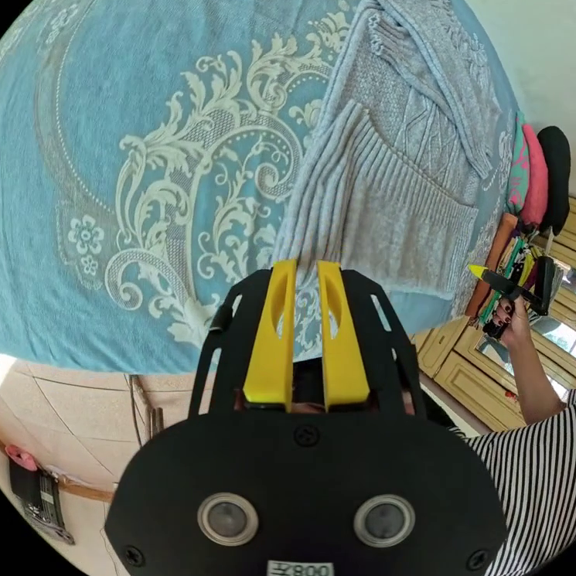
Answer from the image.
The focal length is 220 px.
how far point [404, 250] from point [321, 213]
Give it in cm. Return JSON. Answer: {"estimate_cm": 22.5}
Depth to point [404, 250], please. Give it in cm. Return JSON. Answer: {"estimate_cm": 39.1}
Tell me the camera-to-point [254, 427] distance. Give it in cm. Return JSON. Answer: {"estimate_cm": 5.3}
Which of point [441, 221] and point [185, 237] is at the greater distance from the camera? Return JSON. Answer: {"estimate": "point [441, 221]"}
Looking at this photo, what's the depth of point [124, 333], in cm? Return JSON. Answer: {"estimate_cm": 26.2}
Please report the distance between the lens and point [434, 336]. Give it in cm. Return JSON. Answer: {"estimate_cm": 216.0}
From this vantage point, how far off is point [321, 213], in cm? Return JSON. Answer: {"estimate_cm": 27.5}
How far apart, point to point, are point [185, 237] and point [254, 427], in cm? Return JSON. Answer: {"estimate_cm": 24.8}
